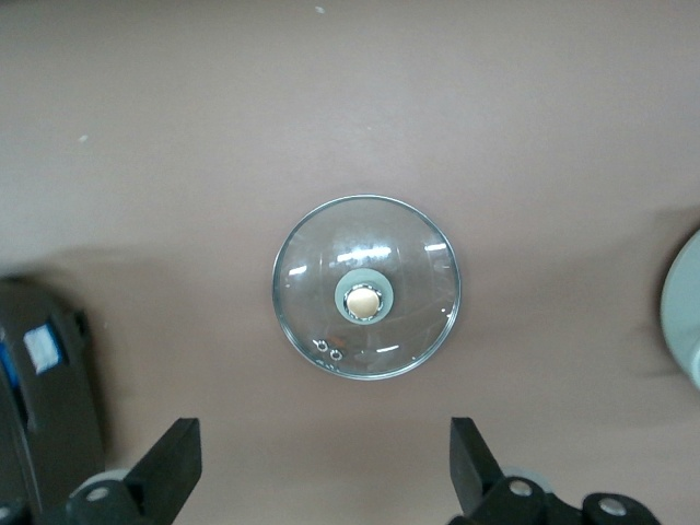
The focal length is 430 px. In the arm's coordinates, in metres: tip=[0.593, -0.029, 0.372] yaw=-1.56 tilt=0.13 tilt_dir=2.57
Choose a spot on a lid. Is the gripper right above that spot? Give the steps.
Lid: pixel (365, 279)
Spot straight below the gripper: (366, 258)
Error right in the image ≈ -0.001 m
Error up in the image ≈ -0.024 m
Image right, in the arm's axes = (cos(yaw), sin(yaw)) = (cos(-1.56), sin(-1.56)) = (0.011, -1.000)
Image up, in the arm's axes = (-sin(yaw), cos(yaw)) = (1.000, 0.011)
Move = error right · image right + error up · image up = -0.001 · (0.011, -1.000) + (-0.024) · (1.000, 0.011) = (-0.024, 0.001) m
Target = tip + move = (0.593, -0.029) + (-0.024, 0.001) = (0.569, -0.028) m
Distance to move = √((-0.024)² + 0.001²) = 0.024 m
Lined up (within 0.02 m)? 0.024 ≥ 0.02, so no
